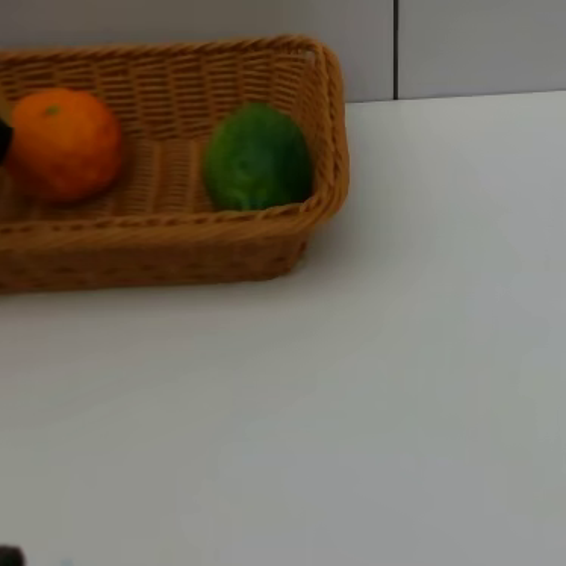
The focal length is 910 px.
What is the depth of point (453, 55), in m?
0.645
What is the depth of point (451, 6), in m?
0.618
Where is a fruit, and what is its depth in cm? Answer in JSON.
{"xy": [256, 156], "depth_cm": 51.0}
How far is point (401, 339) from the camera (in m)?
0.502
